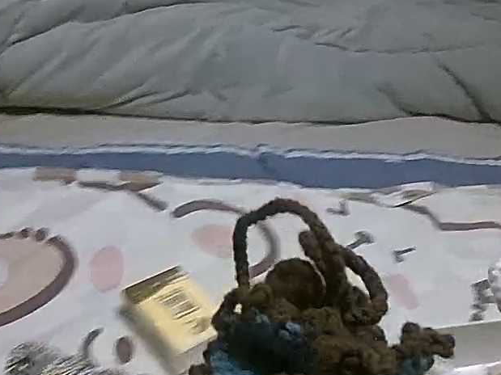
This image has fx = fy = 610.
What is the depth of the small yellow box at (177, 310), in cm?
45.2
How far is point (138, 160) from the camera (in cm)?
58.9
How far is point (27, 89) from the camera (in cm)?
61.6
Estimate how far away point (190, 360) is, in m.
0.409
